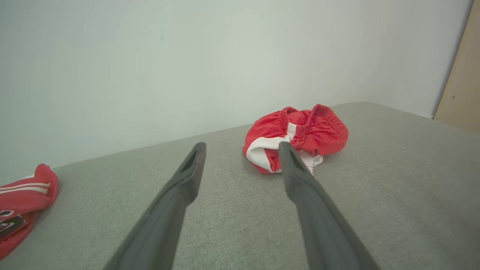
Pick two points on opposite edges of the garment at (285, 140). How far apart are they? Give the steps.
True span ≈ 17.6 cm
Edge pixels: (245, 144), (348, 135)
Span in the image = √((348 − 245)² + (144 − 135)²) = 103 px
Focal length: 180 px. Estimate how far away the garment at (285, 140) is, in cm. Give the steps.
Distance = focal length × true span / span in the image = 180 × 17.6 / 103 = 30.8 cm
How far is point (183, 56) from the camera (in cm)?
54.0
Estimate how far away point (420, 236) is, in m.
0.204
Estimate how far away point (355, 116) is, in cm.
48.5
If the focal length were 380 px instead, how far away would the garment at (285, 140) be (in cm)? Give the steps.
Distance = focal length × true span / span in the image = 380 × 17.6 / 103 = 64.9 cm
